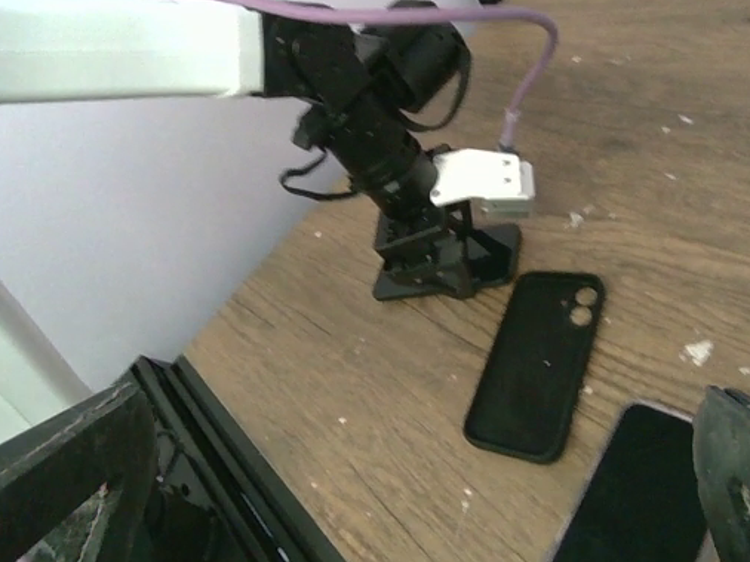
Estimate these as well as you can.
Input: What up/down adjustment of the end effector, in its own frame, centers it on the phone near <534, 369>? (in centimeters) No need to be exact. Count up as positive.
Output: -22
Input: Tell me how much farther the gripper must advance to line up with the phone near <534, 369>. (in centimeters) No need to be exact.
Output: 27
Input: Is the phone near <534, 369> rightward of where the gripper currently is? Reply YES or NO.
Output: YES
